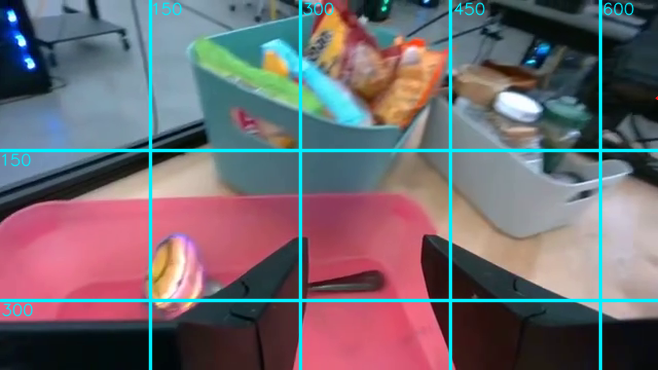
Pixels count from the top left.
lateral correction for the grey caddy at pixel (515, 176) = right
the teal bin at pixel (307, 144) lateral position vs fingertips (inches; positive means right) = -1.1
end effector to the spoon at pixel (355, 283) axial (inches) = 5.0
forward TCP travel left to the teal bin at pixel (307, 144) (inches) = 5.2
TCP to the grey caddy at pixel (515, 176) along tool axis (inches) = 8.1
